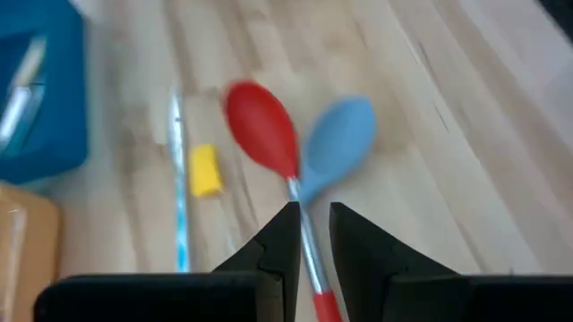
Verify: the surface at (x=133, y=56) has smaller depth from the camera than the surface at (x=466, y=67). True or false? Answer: False
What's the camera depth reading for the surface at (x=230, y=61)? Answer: The depth is 0.350m.
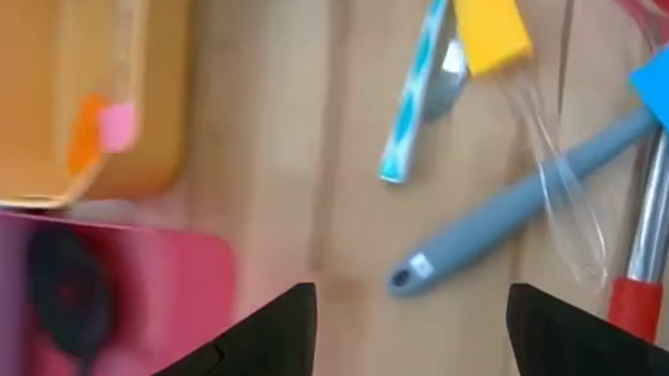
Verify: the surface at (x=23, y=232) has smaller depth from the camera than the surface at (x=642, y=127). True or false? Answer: False
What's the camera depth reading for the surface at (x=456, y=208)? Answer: The depth is 0.246m.
